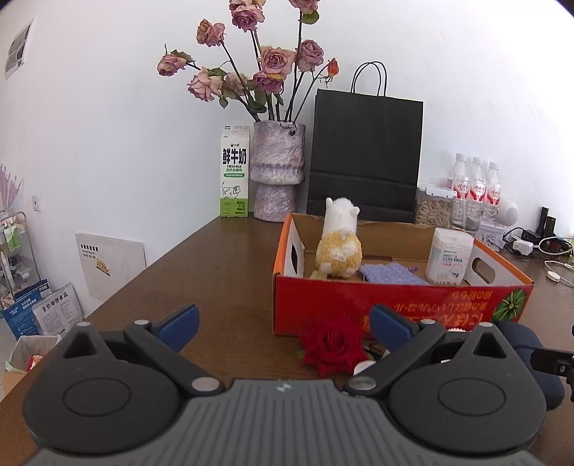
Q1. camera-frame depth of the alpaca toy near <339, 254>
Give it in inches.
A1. The alpaca toy near <339, 254> sits about 12.4 inches away.

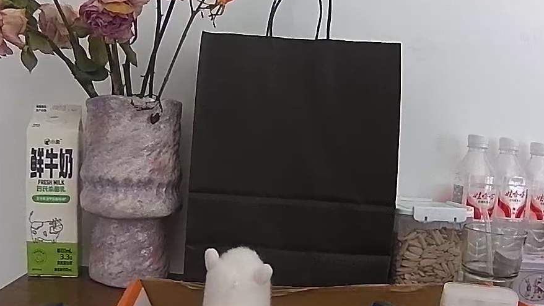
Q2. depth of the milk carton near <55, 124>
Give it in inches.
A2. The milk carton near <55, 124> sits about 22.7 inches away.

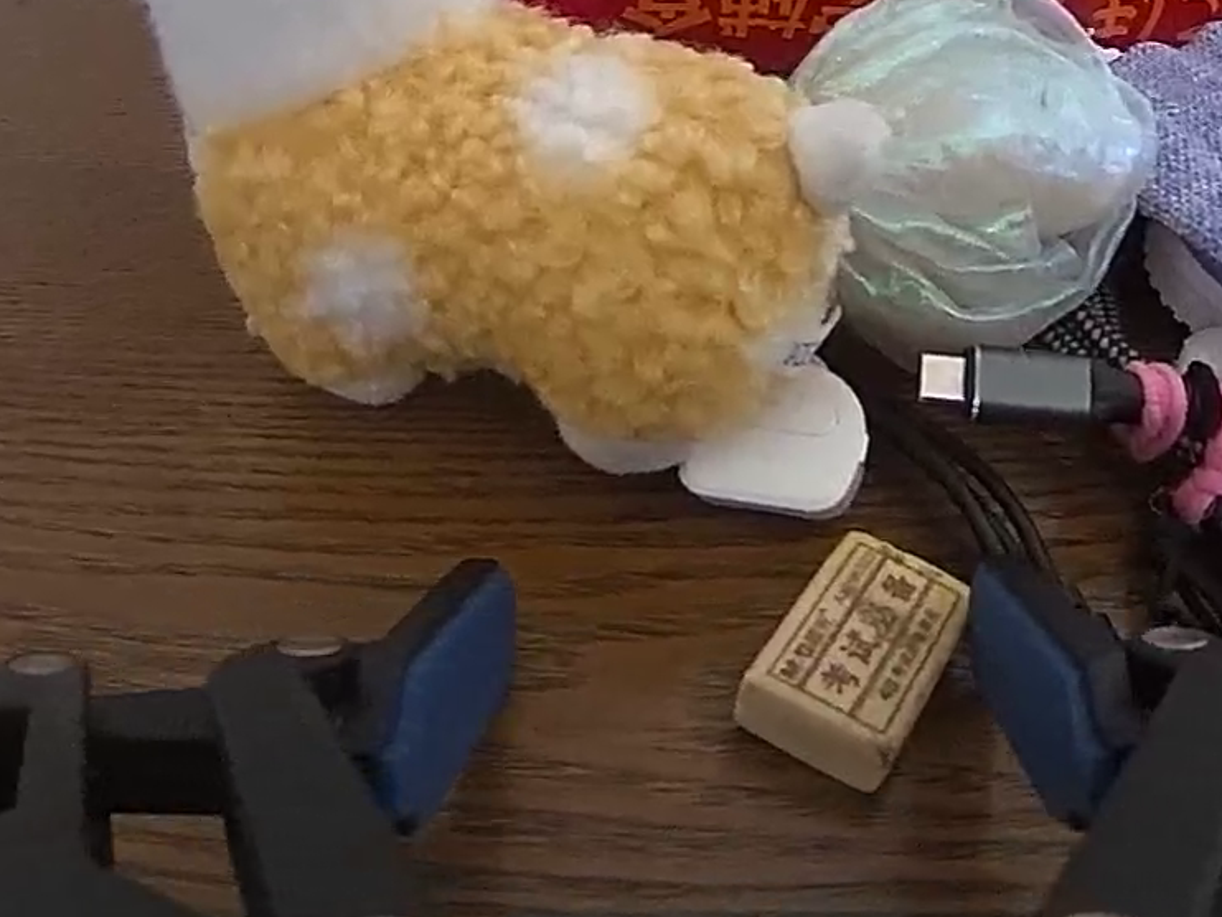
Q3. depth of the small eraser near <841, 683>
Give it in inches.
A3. The small eraser near <841, 683> sits about 6.0 inches away.

